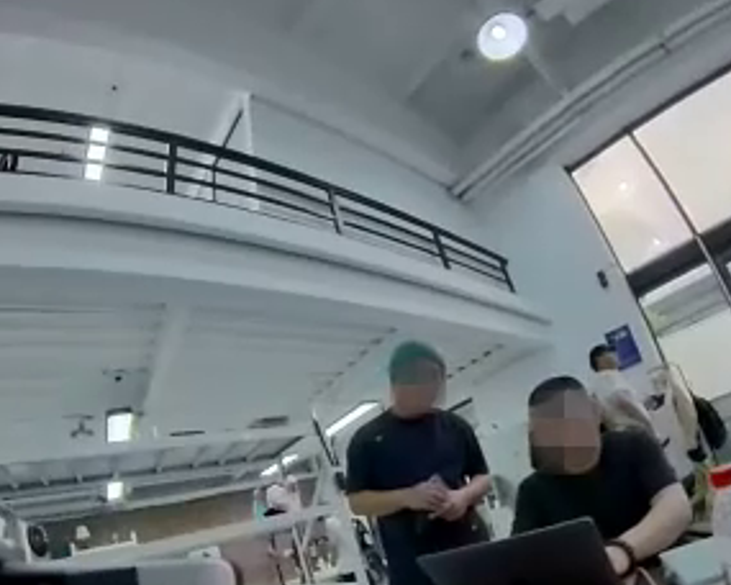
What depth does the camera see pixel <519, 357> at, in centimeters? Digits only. 455
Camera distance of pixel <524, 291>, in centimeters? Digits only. 471
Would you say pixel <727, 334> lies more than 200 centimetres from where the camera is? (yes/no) Yes
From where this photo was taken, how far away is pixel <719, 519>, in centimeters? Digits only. 24
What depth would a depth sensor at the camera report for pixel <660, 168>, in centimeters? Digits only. 399
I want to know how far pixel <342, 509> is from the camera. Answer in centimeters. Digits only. 170
